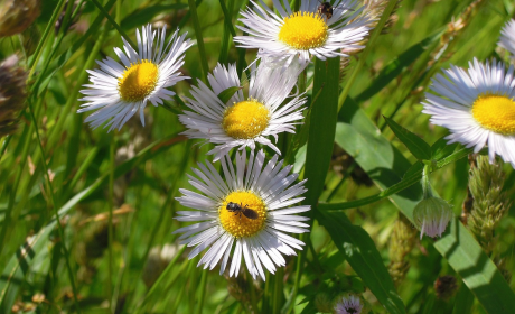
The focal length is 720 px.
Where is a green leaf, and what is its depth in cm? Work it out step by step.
Pixel: (321, 127)
Edges: (312, 204), (329, 58)
Size in pixels = √((329 - 312)² + (204 - 58)²) = 147 px
Physical size ≈ 3.8 cm
Distance = focal length · physical size / size in pixels = 720 · 3.8 / 147 = 18.6 cm
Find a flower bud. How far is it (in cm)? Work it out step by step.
Pixel: (432, 216)
Edges: (421, 238), (439, 199)
Size in pixels = √((439 - 421)² + (238 - 199)²) = 43 px
Physical size ≈ 1.0 cm
Distance = focal length · physical size / size in pixels = 720 · 1.0 / 43 = 16.7 cm
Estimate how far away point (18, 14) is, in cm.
14.9
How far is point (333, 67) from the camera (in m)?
0.185
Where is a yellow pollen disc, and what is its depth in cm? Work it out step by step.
Pixel: (241, 220)
Edges: (227, 231), (258, 196)
Size in pixels = √((258 - 227)² + (231 - 196)²) = 47 px
Physical size ≈ 1.1 cm
Distance = focal length · physical size / size in pixels = 720 · 1.1 / 47 = 16.9 cm
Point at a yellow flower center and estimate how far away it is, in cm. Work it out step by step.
Pixel: (303, 30)
Edges: (279, 31), (327, 29)
Size in pixels = √((327 - 279)² + (31 - 29)²) = 48 px
Physical size ≈ 1.2 cm
Distance = focal length · physical size / size in pixels = 720 · 1.2 / 48 = 18.0 cm
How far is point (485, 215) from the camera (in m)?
0.194
